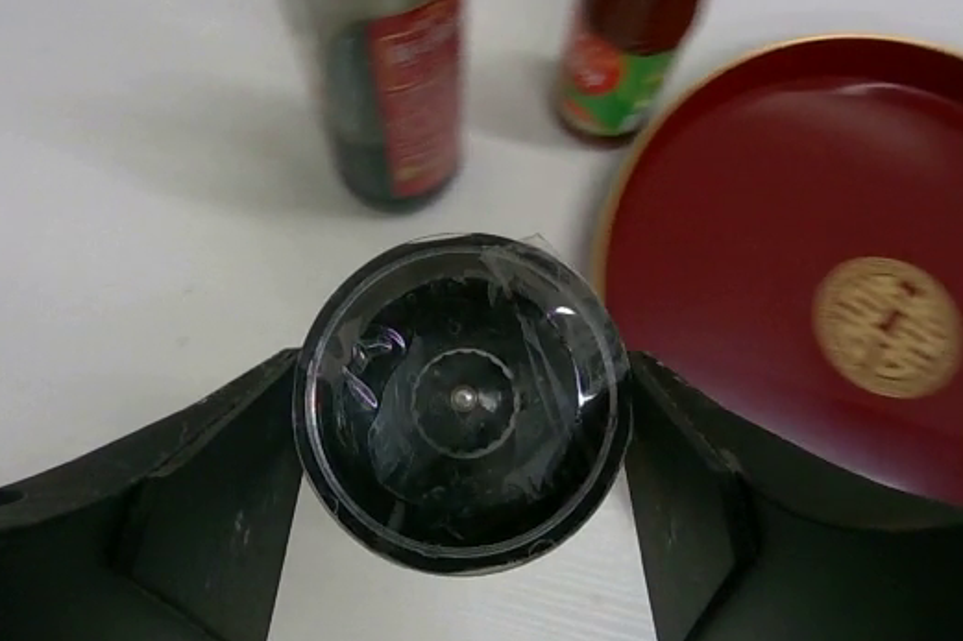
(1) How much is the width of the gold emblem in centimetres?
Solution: Roughly 7.5cm
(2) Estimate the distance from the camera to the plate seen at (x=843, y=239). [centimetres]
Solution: Roughly 36.2cm
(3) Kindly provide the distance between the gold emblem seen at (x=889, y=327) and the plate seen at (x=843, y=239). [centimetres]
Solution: Roughly 4.9cm
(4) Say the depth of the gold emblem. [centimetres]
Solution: Roughly 34.9cm
